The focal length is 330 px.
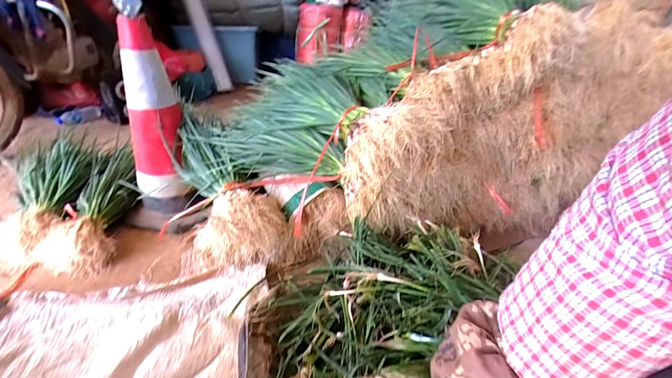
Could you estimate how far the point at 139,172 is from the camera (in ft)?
3.044

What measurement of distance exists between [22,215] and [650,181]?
45.84 inches

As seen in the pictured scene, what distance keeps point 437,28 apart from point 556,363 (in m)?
0.827

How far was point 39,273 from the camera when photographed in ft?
2.494

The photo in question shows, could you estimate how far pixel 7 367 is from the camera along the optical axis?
592 millimetres

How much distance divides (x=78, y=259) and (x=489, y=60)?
1092 mm

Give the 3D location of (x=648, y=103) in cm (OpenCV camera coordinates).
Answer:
(79.0, -21.6, 84.6)

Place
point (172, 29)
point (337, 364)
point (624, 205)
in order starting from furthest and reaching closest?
point (172, 29) > point (337, 364) > point (624, 205)

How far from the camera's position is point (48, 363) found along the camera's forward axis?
0.598m

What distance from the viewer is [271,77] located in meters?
0.913

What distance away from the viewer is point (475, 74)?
766mm

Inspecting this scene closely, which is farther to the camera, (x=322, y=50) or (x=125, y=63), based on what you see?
(x=322, y=50)

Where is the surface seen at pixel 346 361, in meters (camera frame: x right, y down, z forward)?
(0.018, 0.301, 0.566)

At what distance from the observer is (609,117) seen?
2.804ft

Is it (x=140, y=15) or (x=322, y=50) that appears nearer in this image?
(x=140, y=15)

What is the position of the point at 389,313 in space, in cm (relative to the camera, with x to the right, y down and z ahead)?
(9.6, 22.4, 58.7)

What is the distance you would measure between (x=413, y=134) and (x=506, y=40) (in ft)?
1.055

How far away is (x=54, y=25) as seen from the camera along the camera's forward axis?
119.2cm

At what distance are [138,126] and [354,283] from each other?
28.20 inches

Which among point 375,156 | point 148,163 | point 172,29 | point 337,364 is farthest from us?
point 172,29

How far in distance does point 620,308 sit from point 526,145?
742mm

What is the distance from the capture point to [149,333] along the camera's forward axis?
0.653m

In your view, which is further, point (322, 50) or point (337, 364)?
point (322, 50)
